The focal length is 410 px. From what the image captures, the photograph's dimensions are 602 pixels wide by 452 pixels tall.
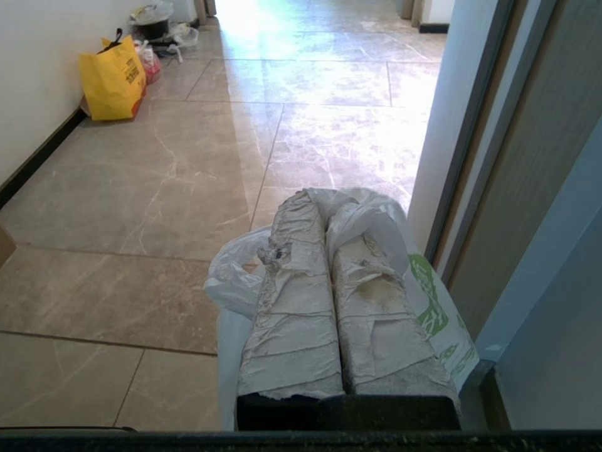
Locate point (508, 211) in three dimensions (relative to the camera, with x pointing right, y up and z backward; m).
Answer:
(0.257, 0.017, -0.512)

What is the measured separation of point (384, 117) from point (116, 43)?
104.3cm

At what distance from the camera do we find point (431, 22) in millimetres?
2102

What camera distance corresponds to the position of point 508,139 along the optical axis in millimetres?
449

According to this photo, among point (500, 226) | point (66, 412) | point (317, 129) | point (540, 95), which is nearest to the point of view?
point (540, 95)

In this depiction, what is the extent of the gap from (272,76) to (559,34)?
154.5 centimetres

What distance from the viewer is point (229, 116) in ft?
5.077

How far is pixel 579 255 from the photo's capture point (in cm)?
56.4

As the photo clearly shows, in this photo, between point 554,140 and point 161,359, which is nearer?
point 554,140

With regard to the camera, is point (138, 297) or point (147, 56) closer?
point (138, 297)

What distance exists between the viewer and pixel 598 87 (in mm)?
408

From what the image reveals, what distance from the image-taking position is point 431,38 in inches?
81.71

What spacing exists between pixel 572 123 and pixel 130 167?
123.1cm

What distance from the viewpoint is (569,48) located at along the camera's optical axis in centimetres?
38.0

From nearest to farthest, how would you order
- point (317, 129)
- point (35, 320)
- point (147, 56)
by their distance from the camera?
point (35, 320), point (317, 129), point (147, 56)

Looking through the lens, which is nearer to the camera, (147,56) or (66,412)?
(66,412)

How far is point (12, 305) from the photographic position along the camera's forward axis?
937mm

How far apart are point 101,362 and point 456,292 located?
2.339 feet

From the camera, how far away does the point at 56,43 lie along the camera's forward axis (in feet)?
4.573

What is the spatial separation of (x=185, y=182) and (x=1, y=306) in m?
0.581

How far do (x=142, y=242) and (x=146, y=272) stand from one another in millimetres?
114

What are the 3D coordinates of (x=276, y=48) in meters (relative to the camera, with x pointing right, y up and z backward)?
(-0.126, 0.880, -2.016)

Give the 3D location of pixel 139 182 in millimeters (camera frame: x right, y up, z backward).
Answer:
(-512, 137, -1266)
